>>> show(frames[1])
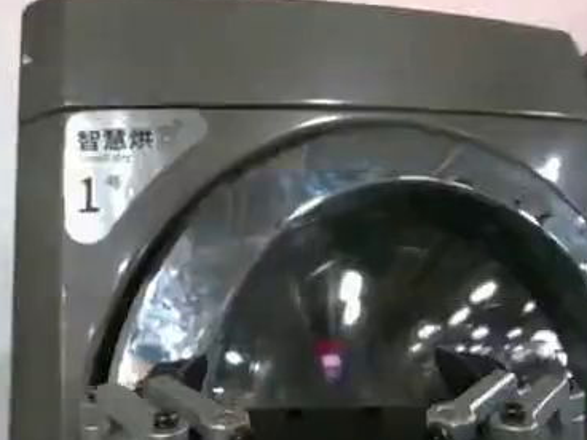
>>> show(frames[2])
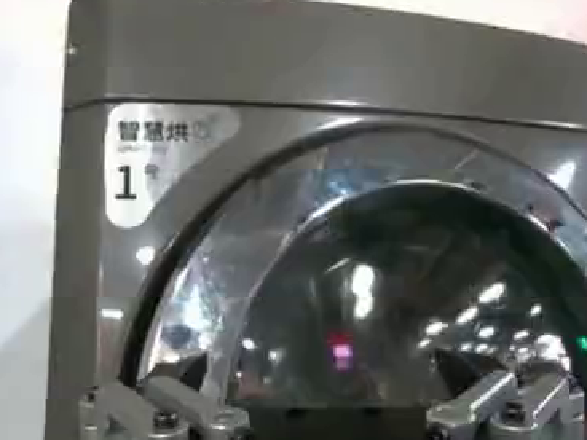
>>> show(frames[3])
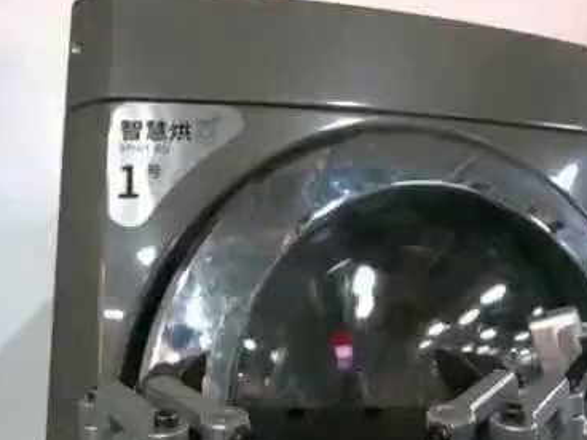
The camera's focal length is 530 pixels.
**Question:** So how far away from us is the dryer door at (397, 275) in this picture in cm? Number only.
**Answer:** 56.9

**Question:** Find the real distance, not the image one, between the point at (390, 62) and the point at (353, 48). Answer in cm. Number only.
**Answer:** 4.4

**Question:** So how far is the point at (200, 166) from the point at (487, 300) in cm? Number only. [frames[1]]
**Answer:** 32.9

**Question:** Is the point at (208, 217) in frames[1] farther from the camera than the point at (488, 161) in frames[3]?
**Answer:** No.

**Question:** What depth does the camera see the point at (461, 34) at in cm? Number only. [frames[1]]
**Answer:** 60.9

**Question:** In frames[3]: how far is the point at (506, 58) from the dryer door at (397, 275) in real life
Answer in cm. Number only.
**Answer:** 29.6

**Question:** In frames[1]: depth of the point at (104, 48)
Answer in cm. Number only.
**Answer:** 50.0

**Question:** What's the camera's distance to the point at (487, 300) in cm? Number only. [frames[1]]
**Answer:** 55.5

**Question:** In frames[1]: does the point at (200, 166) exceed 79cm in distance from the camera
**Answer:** No.

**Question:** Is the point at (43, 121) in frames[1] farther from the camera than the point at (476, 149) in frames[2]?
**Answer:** No.

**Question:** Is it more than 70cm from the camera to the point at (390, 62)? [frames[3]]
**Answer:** No.

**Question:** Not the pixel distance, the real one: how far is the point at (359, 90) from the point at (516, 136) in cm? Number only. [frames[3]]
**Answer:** 19.3

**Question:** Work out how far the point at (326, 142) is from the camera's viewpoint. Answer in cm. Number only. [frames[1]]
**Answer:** 51.5

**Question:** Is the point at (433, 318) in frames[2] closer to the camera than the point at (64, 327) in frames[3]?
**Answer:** No.

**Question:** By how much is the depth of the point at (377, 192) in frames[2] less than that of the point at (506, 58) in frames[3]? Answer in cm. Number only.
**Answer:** 10.7

